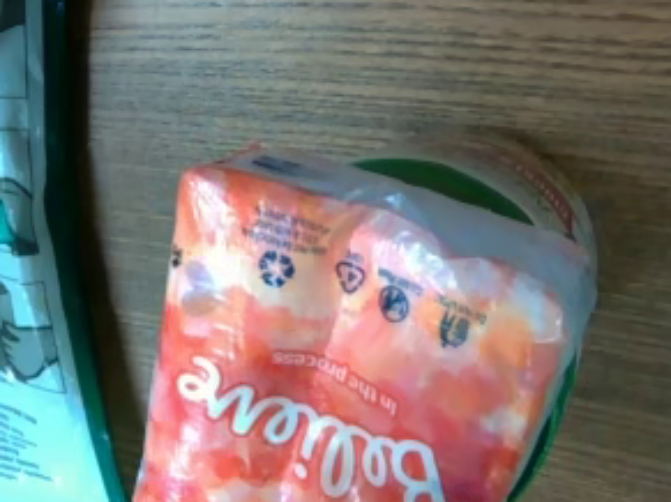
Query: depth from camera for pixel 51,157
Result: about 22.7 centimetres
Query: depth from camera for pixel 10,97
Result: about 21.9 centimetres
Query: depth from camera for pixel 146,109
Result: about 22.5 centimetres
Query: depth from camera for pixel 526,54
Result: about 18.2 centimetres
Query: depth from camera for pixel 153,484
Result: about 11.4 centimetres
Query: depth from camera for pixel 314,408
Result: about 10.0 centimetres
